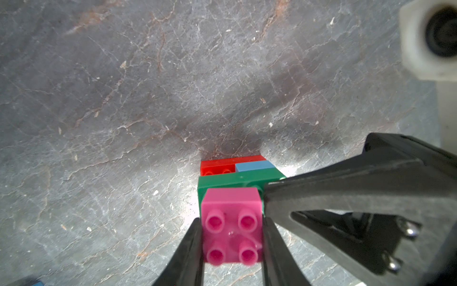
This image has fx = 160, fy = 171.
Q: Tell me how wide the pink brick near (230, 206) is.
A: 31 millimetres
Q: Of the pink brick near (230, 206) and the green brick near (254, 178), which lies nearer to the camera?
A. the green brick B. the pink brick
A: B
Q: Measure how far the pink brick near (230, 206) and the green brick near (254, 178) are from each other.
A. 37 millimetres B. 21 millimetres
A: A
